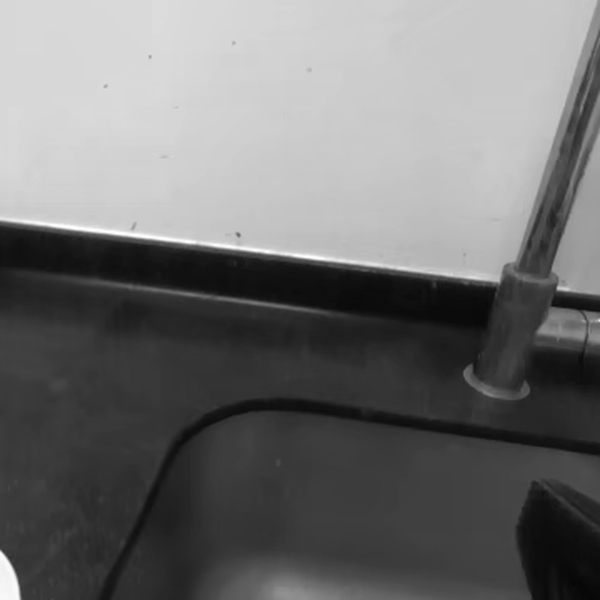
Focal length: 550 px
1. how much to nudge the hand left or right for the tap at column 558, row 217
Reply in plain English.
Compared with the fingertips, the tap at column 558, row 217 sits off to the side by 188 millimeters to the right.
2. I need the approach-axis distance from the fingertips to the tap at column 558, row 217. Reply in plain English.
Moving straight along its axis, the tool tip reaches the level of the tap at column 558, row 217 after 265 millimeters.
